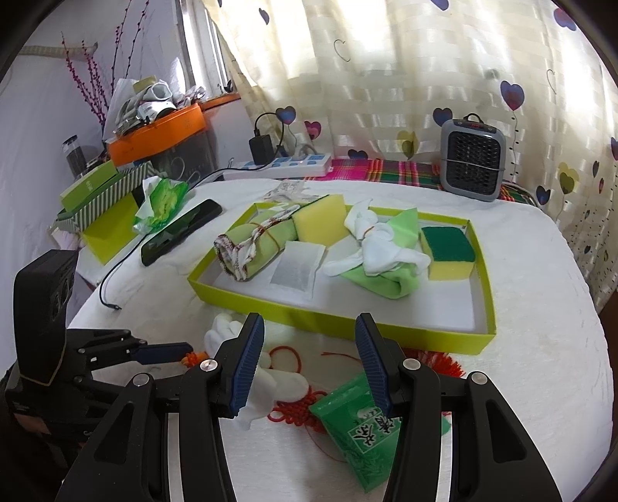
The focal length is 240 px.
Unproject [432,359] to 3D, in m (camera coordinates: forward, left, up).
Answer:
(0.154, -0.097, -0.078)

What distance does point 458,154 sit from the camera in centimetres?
30.2

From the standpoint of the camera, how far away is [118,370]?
0.179 m

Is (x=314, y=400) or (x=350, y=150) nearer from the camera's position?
(x=314, y=400)

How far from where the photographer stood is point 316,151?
0.545 m

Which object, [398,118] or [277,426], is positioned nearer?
[277,426]

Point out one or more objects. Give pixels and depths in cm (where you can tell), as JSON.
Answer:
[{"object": "red knot cord", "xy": [297, 409]}, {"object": "green packet", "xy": [363, 421], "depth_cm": 12.1}]

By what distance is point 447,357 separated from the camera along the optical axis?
0.151 metres

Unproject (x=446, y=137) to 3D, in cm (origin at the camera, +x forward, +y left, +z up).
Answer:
(30.0, -22.5, 19.6)

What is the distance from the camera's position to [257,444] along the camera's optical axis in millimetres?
129

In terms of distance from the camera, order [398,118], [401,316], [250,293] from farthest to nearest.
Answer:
[398,118] > [250,293] > [401,316]

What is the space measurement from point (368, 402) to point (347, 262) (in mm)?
134

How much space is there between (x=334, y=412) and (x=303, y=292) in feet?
0.380

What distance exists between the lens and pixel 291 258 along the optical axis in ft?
0.763

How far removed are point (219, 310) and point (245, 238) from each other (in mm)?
80

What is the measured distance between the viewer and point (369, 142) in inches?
18.55

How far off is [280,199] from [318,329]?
0.186 m

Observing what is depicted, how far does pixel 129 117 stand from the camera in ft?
1.255
